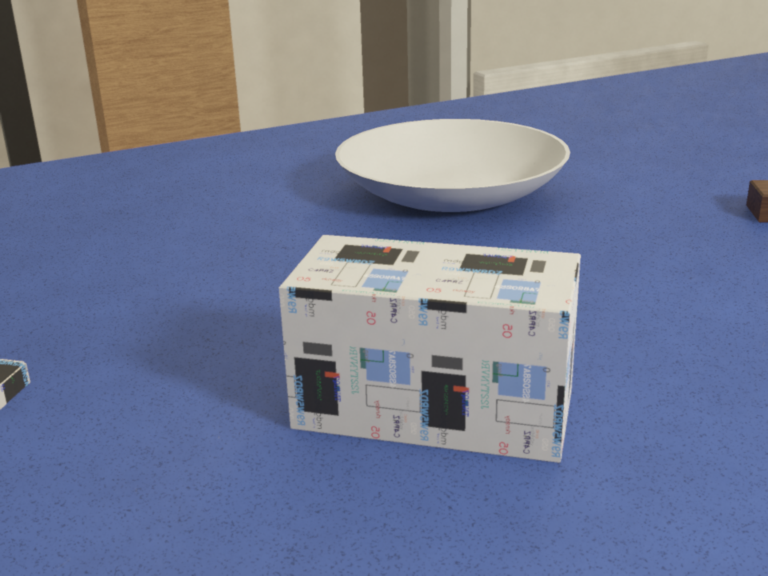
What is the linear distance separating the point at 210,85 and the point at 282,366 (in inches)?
86.26

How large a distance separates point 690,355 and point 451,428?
158mm

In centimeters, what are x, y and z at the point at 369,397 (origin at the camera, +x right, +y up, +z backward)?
(-0.7, -5.0, -43.1)

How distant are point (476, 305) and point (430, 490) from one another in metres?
0.08

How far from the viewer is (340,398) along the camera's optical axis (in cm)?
43.5

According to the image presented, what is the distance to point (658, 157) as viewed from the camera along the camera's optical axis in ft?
2.69

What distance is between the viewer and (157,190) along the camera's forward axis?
775mm

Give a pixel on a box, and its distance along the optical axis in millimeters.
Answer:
(432,344), 410 millimeters

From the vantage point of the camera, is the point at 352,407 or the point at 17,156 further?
the point at 17,156

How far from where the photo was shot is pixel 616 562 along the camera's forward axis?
0.36m

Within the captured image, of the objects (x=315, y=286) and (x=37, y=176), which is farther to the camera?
(x=37, y=176)

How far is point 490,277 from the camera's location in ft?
1.38

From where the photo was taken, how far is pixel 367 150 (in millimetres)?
778

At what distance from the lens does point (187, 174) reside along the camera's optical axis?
31.92 inches

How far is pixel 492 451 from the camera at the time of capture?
0.43m

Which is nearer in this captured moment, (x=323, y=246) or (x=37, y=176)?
(x=323, y=246)

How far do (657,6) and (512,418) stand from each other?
12.271 feet

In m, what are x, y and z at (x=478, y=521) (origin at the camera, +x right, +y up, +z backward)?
(0.039, -0.096, -0.386)
